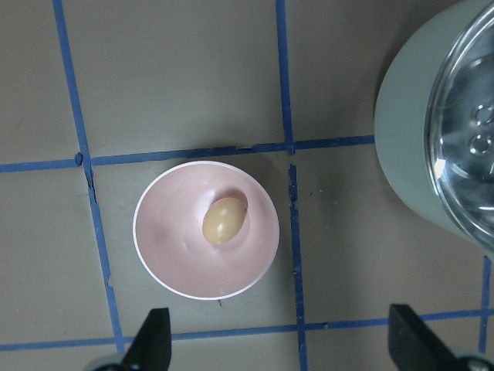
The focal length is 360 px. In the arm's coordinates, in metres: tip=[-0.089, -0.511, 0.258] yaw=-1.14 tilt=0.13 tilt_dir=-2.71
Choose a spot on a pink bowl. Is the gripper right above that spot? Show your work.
Pink bowl: at (196, 268)
Where the gripper would land: (260, 193)
Error right in the picture ≈ -0.069 m
Error up in the picture ≈ -0.079 m
Picture right, in the arm's axes = (cos(yaw), sin(yaw)) = (cos(-1.14), sin(-1.14)) = (0.418, -0.909)
Picture up, in the arm's axes = (-sin(yaw), cos(yaw)) = (0.909, 0.418)
Move = error right × picture right + error up × picture up = -0.069 × (0.418, -0.909) + (-0.079) × (0.909, 0.418) = (-0.101, 0.030) m
New position = tip + move = (-0.089, -0.511) + (-0.101, 0.030) = (-0.190, -0.481) m
Length of the move = √((-0.101)² + 0.030²) = 0.105 m
Lined up (within 0.02 m)? 0.105 ≥ 0.02, so no
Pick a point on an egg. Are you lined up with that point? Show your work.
Egg: at (225, 216)
Where the gripper would land: (260, 193)
Error right in the picture ≈ -0.037 m
Error up in the picture ≈ -0.024 m
Picture right, in the arm's axes = (cos(yaw), sin(yaw)) = (cos(-1.14), sin(-1.14)) = (0.418, -0.909)
Picture up, in the arm's axes = (-sin(yaw), cos(yaw)) = (0.909, 0.418)
Move = error right × picture right + error up × picture up = -0.037 × (0.418, -0.909) + (-0.024) × (0.909, 0.418) = (-0.037, 0.024) m
New position = tip + move = (-0.089, -0.511) + (-0.037, 0.024) = (-0.126, -0.487) m
Length of the move = √((-0.037)² + 0.024²) = 0.044 m
Lined up (within 0.02 m)? 0.044 ≥ 0.02, so no
